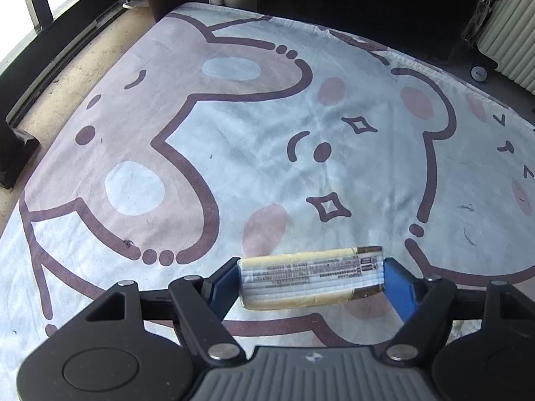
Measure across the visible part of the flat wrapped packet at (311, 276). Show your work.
Actual span ≈ 2.7 cm
Edge pixels: (309, 252), (314, 306)
Span in the image = √((314 − 309)² + (306 − 252)²) = 54 px
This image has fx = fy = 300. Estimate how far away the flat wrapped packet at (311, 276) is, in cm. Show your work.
Distance = focal length × actual span / span in the image = 300 × 2.7 / 54 = 15.0 cm
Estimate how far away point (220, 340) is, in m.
0.065
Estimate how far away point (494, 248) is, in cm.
26.5
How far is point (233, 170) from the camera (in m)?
0.248
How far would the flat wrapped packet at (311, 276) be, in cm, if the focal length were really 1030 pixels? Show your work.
Distance = focal length × actual span / span in the image = 1030 × 2.7 / 54 = 51.5 cm
